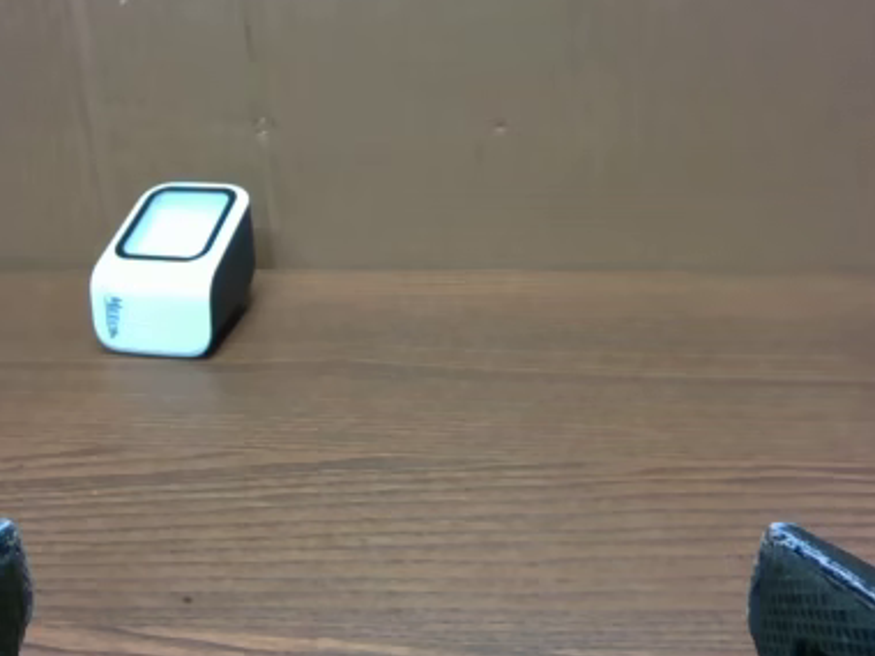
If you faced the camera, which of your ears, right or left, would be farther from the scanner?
Left
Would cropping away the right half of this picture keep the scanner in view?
Yes
